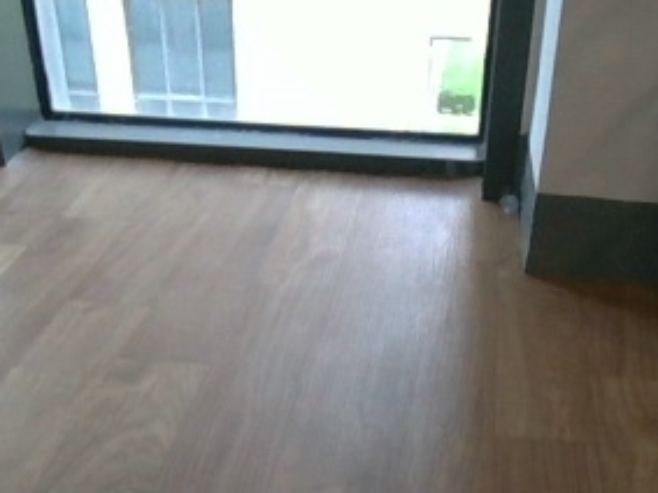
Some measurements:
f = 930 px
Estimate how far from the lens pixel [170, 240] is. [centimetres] 137.6
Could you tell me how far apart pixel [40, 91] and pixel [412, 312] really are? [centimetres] 97.5
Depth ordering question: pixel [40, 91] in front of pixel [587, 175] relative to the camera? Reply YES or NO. NO
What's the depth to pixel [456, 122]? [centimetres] 180.1
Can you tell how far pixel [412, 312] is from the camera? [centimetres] 117.0
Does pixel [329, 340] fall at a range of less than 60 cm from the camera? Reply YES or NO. NO
